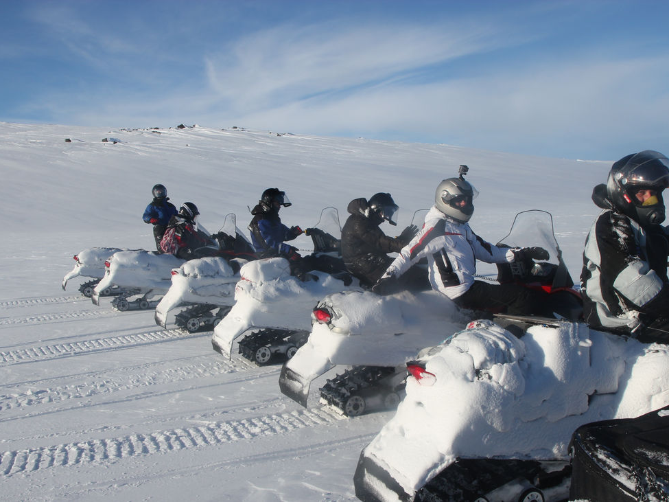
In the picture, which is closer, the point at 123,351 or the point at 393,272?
the point at 393,272

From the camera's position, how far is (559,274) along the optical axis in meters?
4.38

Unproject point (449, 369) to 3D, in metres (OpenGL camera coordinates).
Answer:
(0.51, -0.53, -2.60)

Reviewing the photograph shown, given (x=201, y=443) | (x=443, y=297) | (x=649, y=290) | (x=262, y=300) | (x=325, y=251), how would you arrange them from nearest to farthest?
(x=649, y=290), (x=201, y=443), (x=443, y=297), (x=262, y=300), (x=325, y=251)

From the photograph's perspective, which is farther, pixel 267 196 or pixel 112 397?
pixel 267 196

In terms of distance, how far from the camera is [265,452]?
3.56 metres

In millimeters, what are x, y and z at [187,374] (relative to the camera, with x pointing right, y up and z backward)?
(-1277, -1076, -5182)

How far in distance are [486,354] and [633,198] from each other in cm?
135

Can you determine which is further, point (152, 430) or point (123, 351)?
point (123, 351)

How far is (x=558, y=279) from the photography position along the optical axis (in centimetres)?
438

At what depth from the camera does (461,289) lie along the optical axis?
431 cm

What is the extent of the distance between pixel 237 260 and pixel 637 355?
5.56m

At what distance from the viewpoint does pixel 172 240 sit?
8.61 m

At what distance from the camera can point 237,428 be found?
3.92 metres

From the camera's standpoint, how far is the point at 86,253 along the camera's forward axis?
9319 millimetres

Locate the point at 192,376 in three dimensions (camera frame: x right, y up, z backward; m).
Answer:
(-1.22, -1.08, -5.12)

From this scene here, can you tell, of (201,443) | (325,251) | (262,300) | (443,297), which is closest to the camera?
(201,443)

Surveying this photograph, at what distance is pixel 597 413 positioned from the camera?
106 inches

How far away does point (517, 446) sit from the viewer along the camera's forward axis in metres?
2.55

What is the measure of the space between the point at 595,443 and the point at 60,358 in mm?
5147

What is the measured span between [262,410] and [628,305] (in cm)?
256

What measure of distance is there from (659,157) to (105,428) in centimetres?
383

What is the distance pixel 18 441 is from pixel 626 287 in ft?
12.2
